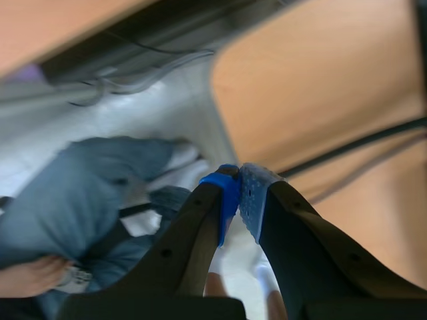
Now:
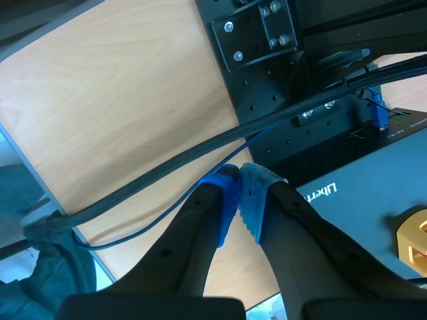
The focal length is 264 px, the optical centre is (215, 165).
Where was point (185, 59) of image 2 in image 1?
[384, 43]
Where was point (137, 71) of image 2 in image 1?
[335, 55]
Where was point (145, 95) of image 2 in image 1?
[336, 78]
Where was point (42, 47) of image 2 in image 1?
[258, 34]
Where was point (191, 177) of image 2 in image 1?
[362, 160]
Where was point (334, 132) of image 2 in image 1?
out of view
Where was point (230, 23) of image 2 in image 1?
out of view
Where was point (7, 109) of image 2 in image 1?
[219, 87]
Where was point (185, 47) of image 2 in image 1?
[387, 31]
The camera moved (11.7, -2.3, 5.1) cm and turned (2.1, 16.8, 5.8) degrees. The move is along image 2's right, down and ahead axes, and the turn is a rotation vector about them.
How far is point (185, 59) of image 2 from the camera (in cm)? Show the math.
Same point in image 1: (384, 43)
Lens distortion: small
Corrected for the turn = (384, 43) rotated by (-2.1, -16.8, -5.8) degrees = (278, 58)
Shift in x = 278 − 185 = 93 px
Pixels from centre = 278 − 215 = 63 px
Depth = (focal length × move right − pixels from centre × move ahead) ÷ shift = (264 × 11.7 − 63 × 5.1) ÷ 93 = (3088.8 − 321.3) ÷ 93 = 2767.5 ÷ 93 = 29.8 cm
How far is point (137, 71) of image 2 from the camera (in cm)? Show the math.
Same point in image 1: (335, 55)
Lens distortion: small
Corrected for the turn = (335, 55) rotated by (-2.1, -16.8, -5.8) degrees = (240, 67)
Shift in x = 240 − 137 = 103 px
Pixels from centre = 240 − 215 = 25 px
Depth = (focal length × move right − pixels from centre × move ahead) ÷ shift = (264 × 11.7 − 25 × 5.1) ÷ 103 = (3088.8 − 127.5) ÷ 103 = 2961.3 ÷ 103 = 28.8 cm
